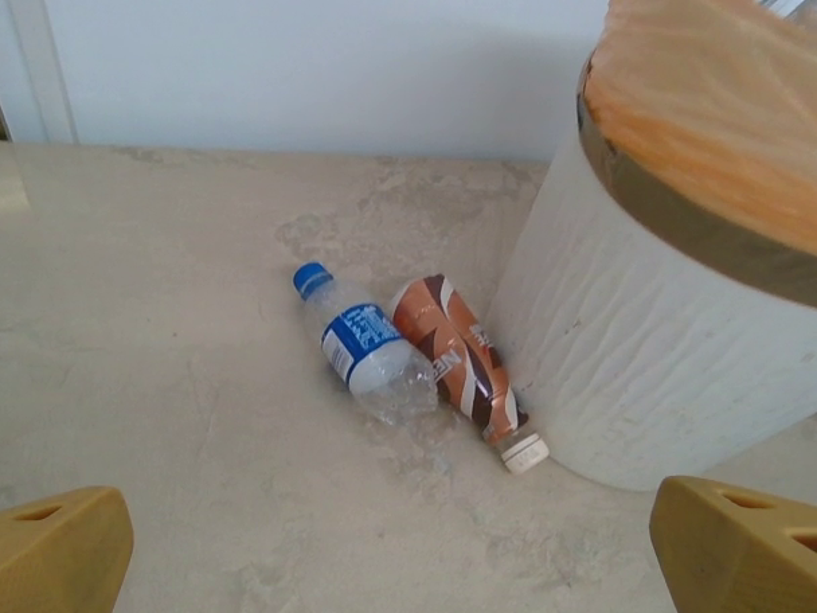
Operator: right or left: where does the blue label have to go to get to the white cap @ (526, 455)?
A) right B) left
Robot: A)
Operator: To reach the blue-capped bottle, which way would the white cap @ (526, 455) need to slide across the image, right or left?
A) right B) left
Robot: B)
